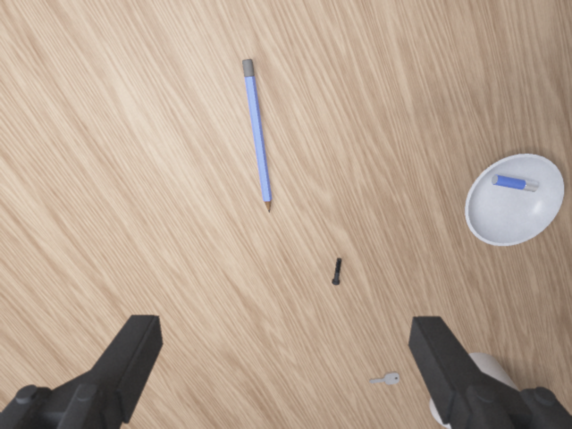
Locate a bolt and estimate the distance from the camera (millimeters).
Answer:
[337, 272], 411 millimeters

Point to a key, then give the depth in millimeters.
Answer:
(387,378), 476 millimeters

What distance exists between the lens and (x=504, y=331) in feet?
1.497

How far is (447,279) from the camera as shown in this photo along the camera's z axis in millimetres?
426

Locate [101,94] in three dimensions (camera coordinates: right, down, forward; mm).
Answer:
(-171, -111, 342)

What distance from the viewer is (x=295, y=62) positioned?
33.6cm

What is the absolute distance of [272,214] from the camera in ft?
1.283

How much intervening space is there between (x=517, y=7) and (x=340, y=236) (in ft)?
0.861

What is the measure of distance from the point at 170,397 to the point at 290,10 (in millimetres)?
474

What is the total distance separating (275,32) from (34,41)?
212mm

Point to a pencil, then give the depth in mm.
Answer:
(257, 130), 349 mm

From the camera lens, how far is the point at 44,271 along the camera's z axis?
409 millimetres

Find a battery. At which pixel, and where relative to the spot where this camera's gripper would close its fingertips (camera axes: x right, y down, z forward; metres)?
(515, 183), offset (0.229, -0.071, 0.239)

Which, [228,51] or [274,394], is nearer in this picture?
[228,51]

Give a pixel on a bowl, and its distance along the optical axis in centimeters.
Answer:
[514,206], 39.0 centimeters

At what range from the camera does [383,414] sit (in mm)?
504

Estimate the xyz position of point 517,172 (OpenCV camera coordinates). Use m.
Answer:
(0.236, -0.043, 0.375)

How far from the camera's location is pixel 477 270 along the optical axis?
423mm

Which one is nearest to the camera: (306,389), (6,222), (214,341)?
(6,222)

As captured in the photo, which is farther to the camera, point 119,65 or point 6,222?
point 6,222

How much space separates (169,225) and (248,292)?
11.7 centimetres

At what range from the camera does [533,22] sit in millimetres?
329
